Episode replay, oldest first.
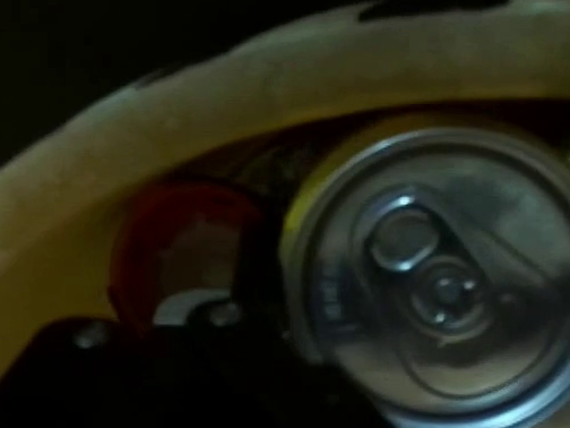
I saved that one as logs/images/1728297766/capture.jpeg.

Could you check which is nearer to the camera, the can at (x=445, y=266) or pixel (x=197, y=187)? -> can at (x=445, y=266)
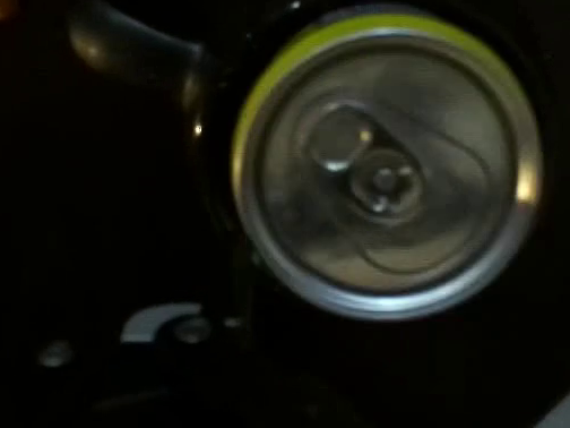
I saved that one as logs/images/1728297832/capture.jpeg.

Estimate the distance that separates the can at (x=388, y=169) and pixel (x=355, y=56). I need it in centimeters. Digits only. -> 2.9
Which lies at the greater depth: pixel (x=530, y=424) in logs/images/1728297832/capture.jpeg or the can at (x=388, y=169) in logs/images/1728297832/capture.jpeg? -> pixel (x=530, y=424) in logs/images/1728297832/capture.jpeg
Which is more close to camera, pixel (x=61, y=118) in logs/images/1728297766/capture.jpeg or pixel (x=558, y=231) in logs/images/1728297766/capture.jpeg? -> pixel (x=558, y=231) in logs/images/1728297766/capture.jpeg
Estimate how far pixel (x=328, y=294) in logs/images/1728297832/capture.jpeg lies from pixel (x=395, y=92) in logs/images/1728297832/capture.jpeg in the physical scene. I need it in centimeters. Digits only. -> 5.5
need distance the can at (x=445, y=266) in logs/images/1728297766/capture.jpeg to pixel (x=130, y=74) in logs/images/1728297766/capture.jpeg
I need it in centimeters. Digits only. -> 19.3
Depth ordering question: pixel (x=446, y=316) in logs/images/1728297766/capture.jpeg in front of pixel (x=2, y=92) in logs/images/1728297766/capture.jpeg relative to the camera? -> Yes
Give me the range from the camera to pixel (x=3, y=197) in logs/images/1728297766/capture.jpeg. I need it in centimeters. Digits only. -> 14.4
